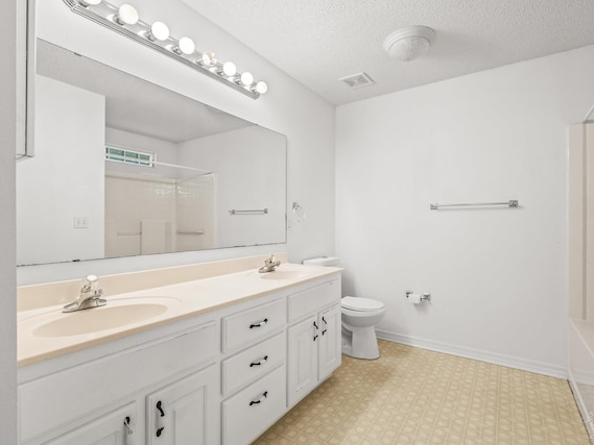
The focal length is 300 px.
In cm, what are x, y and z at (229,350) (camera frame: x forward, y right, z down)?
(131, -29, 55)

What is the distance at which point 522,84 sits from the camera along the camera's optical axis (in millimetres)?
2226

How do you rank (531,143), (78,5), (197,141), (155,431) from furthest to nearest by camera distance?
1. (531,143)
2. (197,141)
3. (78,5)
4. (155,431)

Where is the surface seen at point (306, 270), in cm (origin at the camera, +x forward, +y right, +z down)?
(215, 7, 34)

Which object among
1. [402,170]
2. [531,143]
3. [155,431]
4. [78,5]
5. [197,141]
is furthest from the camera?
[402,170]

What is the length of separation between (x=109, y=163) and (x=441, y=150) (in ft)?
7.93

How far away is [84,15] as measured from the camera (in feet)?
4.42

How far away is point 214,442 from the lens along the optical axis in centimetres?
124

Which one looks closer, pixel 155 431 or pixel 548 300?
pixel 155 431

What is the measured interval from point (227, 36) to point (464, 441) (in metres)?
2.74

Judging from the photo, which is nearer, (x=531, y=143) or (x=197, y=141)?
(x=197, y=141)

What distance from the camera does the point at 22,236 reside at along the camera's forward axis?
3.94 feet

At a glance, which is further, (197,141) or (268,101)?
(268,101)

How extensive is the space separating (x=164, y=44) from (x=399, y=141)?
2.01m

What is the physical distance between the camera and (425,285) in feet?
8.66

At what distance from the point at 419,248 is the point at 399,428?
1.48m

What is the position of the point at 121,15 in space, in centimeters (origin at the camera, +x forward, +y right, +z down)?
(142, -79, -94)

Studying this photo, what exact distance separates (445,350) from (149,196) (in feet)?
8.39

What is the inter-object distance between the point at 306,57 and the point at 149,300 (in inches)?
77.7

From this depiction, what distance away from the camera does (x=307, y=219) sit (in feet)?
9.00

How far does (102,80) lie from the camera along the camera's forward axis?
144cm

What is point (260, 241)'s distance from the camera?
2262 millimetres

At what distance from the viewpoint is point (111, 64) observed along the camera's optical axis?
57.7 inches
